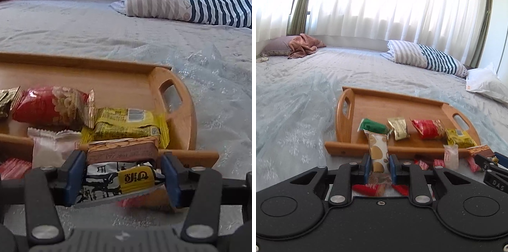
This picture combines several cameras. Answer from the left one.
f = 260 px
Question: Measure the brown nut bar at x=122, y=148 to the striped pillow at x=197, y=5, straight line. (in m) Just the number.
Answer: 1.241

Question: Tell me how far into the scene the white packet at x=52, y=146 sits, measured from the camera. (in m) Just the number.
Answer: 0.208

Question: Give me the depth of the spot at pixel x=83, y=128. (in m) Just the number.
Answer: 0.260

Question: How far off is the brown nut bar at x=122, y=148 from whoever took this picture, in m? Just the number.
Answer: 0.148

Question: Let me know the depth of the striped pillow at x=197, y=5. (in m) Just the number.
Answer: 1.174

